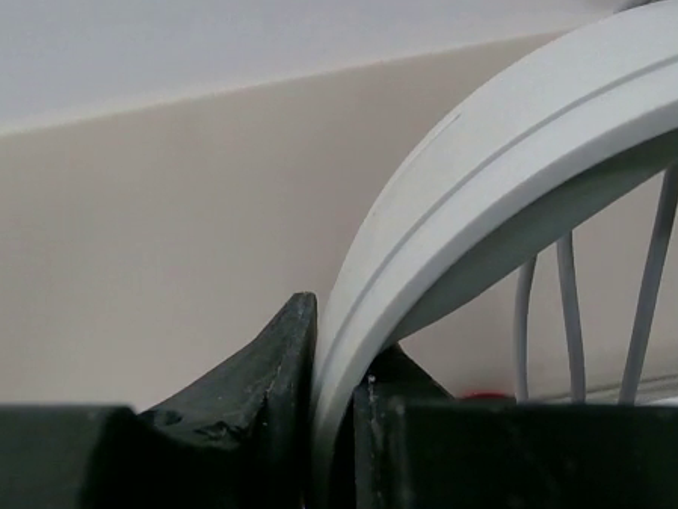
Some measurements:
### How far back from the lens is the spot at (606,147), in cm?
That's 7.7cm.

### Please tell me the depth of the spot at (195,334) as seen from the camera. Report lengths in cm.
The camera is 69.2cm from the spot at (195,334).

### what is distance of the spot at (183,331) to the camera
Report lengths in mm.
687mm, roughly.

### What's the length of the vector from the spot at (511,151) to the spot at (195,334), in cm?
About 64.7cm, straight-line.

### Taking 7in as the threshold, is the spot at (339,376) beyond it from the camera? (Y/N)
N

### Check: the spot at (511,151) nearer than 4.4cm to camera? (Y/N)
N

